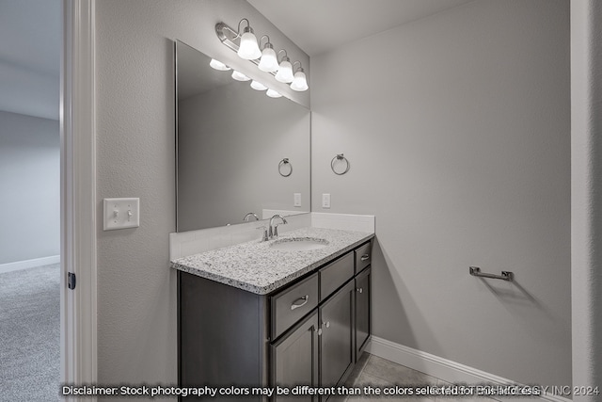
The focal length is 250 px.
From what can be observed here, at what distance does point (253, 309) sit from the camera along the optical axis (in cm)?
95

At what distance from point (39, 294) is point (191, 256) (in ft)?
9.80

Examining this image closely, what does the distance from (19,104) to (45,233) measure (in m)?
2.01

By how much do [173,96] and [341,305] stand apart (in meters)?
1.43

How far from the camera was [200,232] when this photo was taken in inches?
52.5

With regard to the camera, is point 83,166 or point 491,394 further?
point 491,394

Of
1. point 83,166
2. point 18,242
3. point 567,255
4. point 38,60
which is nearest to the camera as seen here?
point 83,166

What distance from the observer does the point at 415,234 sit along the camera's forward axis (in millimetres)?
1792

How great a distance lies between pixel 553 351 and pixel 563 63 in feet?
5.20

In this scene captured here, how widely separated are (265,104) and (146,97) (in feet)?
2.79

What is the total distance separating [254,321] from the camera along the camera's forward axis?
948 mm

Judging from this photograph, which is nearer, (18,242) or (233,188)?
(233,188)

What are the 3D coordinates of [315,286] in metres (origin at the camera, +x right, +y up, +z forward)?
(0.07, -0.42, 1.22)

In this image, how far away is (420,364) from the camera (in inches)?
69.5

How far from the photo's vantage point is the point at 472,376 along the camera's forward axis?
160 cm

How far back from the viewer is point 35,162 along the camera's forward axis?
13.0ft

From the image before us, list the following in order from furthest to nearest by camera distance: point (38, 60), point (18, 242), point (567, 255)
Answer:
1. point (18, 242)
2. point (38, 60)
3. point (567, 255)

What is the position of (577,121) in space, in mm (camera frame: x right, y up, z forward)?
(636, 182, 578)

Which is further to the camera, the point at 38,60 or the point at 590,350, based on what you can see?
the point at 38,60

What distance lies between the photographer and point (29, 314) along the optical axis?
235 cm

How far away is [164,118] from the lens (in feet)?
3.83

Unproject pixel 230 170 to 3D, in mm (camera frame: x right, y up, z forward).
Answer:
(-432, 185, 1545)

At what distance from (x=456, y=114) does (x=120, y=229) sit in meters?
1.97
